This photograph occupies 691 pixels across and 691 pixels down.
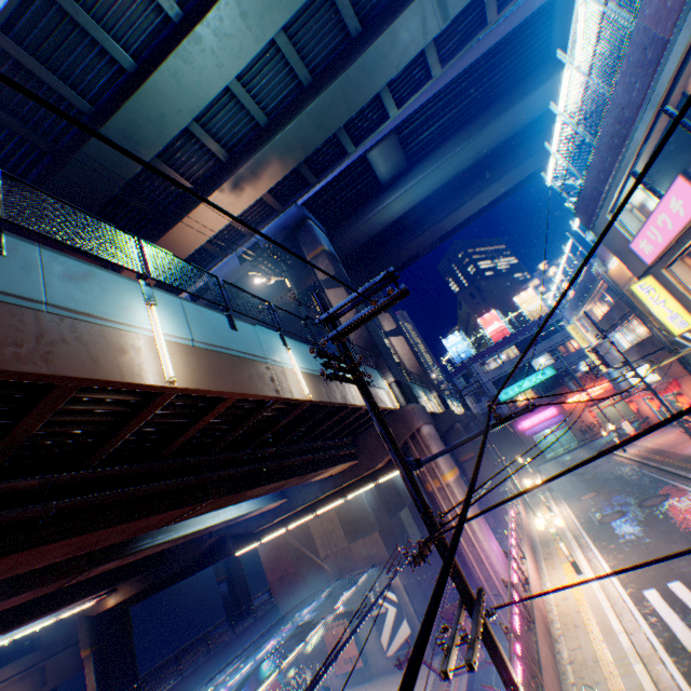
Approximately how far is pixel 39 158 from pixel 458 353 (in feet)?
156

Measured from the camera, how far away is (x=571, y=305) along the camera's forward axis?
3189 centimetres

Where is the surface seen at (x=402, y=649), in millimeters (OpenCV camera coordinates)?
(4207, 22556, 25641)

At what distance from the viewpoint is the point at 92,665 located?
26453 millimetres

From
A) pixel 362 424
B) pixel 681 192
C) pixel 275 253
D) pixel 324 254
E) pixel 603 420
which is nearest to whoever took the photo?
pixel 681 192

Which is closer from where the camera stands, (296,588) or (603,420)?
(296,588)

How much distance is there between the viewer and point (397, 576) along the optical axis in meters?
27.5

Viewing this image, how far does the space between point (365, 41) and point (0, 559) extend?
21853 millimetres

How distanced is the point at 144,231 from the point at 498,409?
44.9 m

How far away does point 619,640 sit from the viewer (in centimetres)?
920

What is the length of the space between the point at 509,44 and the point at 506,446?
42876 millimetres

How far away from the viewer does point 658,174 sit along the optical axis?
449 inches

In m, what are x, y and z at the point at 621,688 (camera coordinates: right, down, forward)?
(6.25, 7.76, 7.82)

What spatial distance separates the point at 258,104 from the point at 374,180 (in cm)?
1149

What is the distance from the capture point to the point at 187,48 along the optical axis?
1324 centimetres

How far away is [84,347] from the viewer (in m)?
5.48

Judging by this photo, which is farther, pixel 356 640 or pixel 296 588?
pixel 296 588

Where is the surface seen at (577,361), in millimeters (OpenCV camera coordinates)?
(29682, 2006, 44281)

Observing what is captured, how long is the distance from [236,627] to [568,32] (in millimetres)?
56566

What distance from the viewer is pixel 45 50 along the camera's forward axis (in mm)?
12953

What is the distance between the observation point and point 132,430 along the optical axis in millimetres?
7188

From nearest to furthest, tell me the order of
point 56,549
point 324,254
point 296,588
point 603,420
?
point 56,549
point 324,254
point 296,588
point 603,420

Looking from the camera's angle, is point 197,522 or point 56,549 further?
point 197,522
